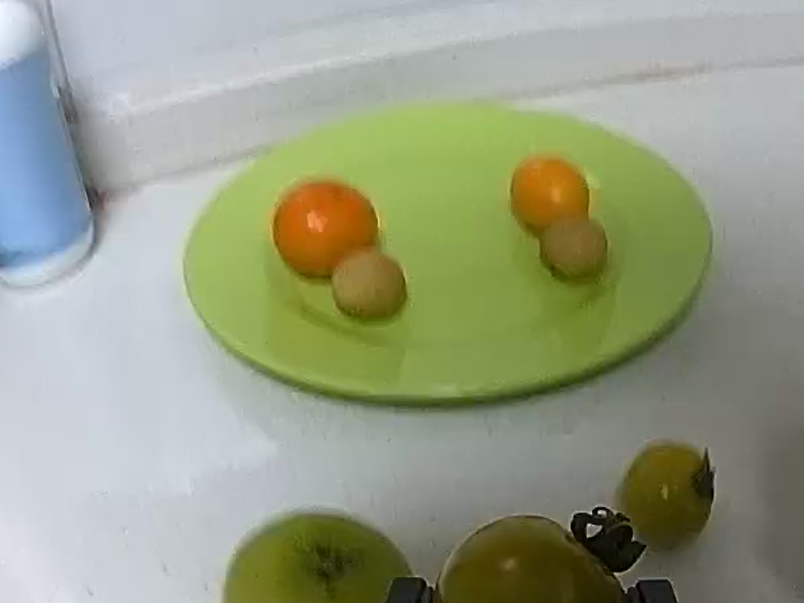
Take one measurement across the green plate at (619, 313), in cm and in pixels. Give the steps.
True size: about 21.7 cm
Edges: (182, 254), (711, 254)
Apparent size = 711 - 182 = 529 px
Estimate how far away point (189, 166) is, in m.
0.416
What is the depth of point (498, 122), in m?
0.412
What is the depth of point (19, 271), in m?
0.328
